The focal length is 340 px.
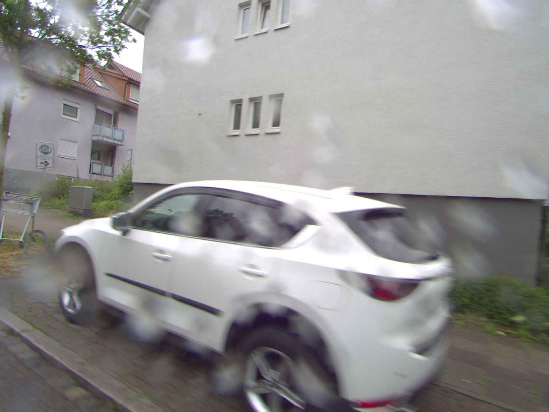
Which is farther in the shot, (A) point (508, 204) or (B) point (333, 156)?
(B) point (333, 156)

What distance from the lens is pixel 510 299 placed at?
4867 millimetres

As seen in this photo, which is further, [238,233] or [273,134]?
[273,134]

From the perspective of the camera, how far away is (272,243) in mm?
2412

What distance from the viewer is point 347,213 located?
2.23m

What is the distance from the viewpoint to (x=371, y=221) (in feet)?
7.35

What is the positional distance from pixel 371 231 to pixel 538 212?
215 inches

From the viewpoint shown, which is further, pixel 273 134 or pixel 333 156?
pixel 273 134

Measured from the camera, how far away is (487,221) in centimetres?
614

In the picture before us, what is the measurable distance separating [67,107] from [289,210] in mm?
28804

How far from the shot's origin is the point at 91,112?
27211 millimetres

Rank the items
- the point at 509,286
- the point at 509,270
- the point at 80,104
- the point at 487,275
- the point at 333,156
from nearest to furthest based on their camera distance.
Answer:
the point at 509,286
the point at 487,275
the point at 509,270
the point at 333,156
the point at 80,104

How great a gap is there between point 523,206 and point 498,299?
6.49 ft

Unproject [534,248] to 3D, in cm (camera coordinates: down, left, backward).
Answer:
(72, -457, -568)

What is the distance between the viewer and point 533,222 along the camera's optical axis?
5.76 meters

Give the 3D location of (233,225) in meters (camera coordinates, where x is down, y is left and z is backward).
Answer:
(0.15, 0.32, -2.65)

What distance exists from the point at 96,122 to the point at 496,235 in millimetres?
30207

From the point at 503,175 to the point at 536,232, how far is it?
1.10 meters

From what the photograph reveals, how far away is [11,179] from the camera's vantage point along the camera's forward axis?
76.5 ft

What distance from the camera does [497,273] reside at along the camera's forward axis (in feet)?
19.6

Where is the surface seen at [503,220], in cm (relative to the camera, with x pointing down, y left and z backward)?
(26, -425, -602)

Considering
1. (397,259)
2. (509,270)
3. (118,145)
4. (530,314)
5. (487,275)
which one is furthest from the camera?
(118,145)

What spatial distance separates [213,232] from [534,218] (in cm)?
591
